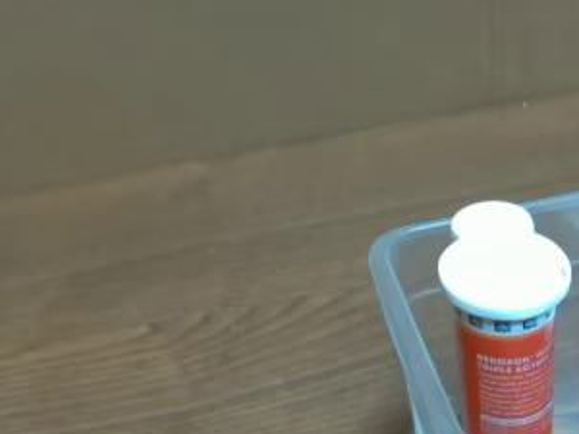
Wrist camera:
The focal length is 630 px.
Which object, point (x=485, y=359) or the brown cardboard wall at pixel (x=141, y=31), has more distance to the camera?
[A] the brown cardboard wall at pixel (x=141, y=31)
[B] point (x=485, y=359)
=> A
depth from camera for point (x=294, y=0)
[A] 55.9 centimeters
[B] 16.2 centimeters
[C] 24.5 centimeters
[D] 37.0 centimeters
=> A
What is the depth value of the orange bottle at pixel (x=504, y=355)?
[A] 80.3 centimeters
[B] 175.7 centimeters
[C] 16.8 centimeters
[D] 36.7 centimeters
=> C
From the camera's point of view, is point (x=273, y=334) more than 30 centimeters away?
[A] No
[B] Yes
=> B
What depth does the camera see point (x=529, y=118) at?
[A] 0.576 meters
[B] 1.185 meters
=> A
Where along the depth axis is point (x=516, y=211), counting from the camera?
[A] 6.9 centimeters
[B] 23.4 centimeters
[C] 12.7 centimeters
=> B
